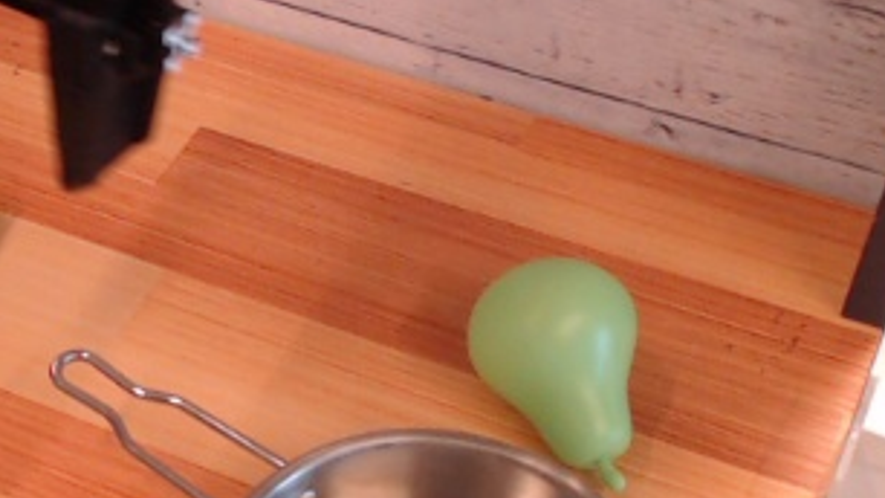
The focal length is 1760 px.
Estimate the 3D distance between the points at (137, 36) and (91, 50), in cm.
1.1
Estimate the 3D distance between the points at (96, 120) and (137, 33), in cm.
2.2
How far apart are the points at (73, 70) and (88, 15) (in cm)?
1.4
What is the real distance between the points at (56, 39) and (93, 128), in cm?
2.2
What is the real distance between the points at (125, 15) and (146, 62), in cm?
1.1
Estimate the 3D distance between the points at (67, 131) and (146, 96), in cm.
2.3
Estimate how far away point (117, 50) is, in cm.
36.2
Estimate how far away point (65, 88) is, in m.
0.37
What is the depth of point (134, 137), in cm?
40.1
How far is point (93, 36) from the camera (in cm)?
35.6
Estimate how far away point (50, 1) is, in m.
0.37
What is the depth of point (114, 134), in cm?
39.3
